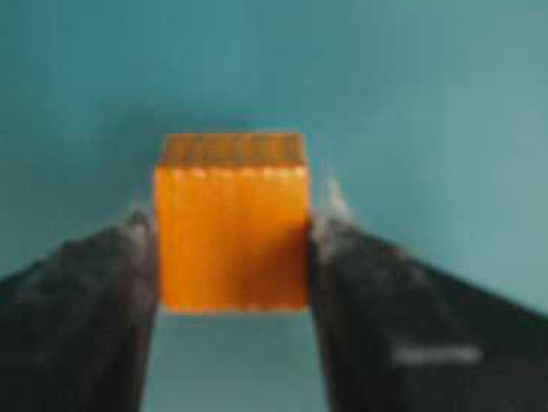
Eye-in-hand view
**Distance from camera: which is greater, pixel (414, 149) or pixel (238, 179)?**
It's pixel (414, 149).

**If I'm looking through this camera, how far away is the small orange block at (232, 218)?**
15.1 cm, roughly.

**Could you check if pixel (530, 127) is closer to the camera than 9 cm? Yes or no?**
No

**What depth does the camera see pixel (536, 164) at?**
Roughly 21.0 cm from the viewpoint.

**Figure out whether pixel (103, 103) or pixel (244, 174) is nearer the camera.**
That would be pixel (244, 174).

**I want to know how far pixel (88, 64) is from the camera.**
Somewhere near 22.4 cm.

**Based on this photo, what's the distance between the small orange block at (232, 218) and pixel (244, 174)?**
Close to 0.7 cm.

**Distance from pixel (536, 164) to pixel (238, 179)?**
Best guess: 8.6 cm.

